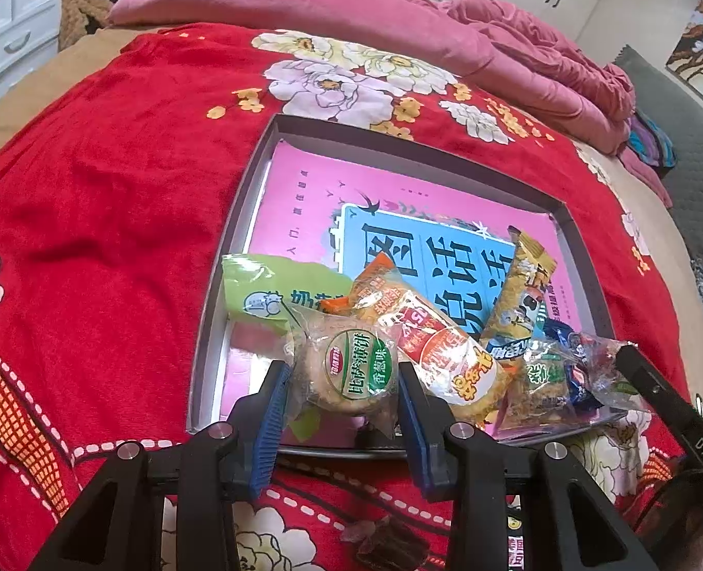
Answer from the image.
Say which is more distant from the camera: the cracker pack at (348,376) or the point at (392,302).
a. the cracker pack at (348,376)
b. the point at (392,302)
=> b.
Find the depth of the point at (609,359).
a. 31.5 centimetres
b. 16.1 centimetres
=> b.
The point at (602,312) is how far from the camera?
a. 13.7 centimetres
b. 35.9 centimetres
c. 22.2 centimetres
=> c.
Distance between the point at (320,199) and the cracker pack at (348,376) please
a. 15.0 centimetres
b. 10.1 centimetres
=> a.
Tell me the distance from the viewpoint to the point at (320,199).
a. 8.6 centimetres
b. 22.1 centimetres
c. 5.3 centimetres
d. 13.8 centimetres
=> b.
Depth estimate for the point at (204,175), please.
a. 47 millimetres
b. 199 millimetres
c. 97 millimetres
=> b.
